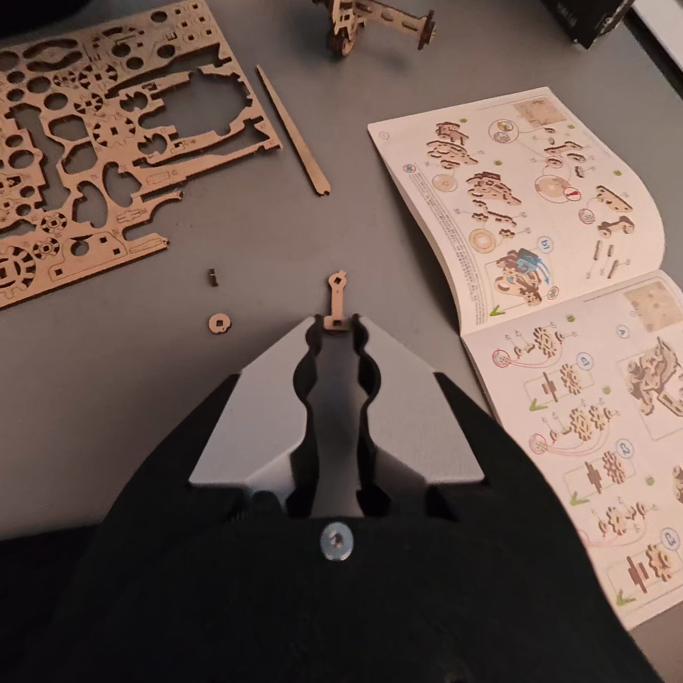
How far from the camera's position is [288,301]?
0.158m

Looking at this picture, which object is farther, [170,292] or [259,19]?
[259,19]

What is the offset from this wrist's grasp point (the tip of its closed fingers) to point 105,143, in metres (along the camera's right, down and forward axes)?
(-0.137, -0.103, 0.015)

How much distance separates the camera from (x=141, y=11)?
0.635 ft

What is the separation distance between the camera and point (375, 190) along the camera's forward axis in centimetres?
17.8

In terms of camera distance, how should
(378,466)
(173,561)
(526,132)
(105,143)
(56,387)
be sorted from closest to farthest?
(173,561) → (378,466) → (56,387) → (105,143) → (526,132)

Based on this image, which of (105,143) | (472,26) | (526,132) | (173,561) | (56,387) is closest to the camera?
(173,561)

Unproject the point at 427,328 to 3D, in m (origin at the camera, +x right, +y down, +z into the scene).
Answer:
(0.048, -0.007, 0.161)

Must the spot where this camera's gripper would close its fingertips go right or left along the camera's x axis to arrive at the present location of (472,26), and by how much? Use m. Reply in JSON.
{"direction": "right", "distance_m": 0.100}

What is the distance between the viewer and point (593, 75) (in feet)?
0.702

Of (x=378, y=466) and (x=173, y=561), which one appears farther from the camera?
(x=378, y=466)

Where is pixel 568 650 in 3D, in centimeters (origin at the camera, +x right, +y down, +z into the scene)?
(3.1, 4.2, 3.9)

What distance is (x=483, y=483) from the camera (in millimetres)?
63

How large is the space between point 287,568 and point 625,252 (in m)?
0.232

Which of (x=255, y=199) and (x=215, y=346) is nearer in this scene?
(x=215, y=346)

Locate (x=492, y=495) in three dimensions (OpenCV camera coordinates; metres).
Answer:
(0.032, 0.033, 0.061)

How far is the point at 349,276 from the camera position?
0.538ft

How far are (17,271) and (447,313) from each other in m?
0.228

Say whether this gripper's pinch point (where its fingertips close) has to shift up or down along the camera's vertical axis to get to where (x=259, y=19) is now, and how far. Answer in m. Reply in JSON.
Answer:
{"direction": "up", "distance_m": 0.212}

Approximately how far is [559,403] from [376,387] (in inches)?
4.90

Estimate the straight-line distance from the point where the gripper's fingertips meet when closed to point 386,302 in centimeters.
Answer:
3.0

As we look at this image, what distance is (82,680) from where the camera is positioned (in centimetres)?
3.7

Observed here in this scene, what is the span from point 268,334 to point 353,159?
12.4 centimetres

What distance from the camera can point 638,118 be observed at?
0.681ft

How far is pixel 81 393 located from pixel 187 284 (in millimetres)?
73

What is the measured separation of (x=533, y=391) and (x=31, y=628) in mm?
233

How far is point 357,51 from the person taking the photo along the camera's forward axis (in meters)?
0.201
